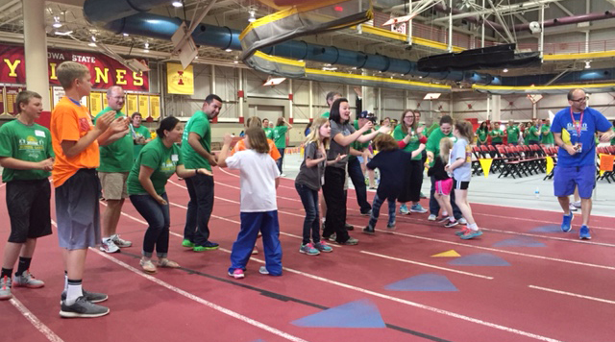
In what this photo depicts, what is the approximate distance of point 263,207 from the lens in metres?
4.45

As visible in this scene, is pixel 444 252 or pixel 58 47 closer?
pixel 444 252

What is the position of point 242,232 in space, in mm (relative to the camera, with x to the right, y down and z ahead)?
(-646, 617, 4527)

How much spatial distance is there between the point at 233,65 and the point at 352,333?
25914 millimetres

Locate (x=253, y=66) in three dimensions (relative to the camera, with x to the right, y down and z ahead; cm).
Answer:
(-193, -370, 1614)

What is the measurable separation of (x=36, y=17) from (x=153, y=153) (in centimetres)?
1179

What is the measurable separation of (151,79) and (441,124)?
21478mm

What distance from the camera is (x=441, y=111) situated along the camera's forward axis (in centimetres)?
3997

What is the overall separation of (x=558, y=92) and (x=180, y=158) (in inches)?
1218

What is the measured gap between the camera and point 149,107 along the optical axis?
79.3 ft

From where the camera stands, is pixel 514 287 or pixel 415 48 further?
pixel 415 48

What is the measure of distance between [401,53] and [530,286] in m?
28.2

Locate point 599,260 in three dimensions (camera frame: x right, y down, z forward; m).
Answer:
(3.23, 1.00, 5.04)

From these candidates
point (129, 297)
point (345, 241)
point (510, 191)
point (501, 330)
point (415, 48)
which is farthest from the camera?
point (415, 48)

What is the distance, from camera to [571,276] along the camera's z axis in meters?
4.52

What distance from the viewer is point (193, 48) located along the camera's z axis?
11156 millimetres

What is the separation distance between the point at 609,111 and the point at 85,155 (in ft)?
126

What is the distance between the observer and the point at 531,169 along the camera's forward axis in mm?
15188

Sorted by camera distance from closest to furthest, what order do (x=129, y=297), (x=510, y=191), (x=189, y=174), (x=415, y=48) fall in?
(x=129, y=297)
(x=189, y=174)
(x=510, y=191)
(x=415, y=48)

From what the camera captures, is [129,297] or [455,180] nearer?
[129,297]

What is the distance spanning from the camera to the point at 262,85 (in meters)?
30.0

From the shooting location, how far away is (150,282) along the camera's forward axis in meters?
4.34

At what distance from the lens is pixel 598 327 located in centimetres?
328
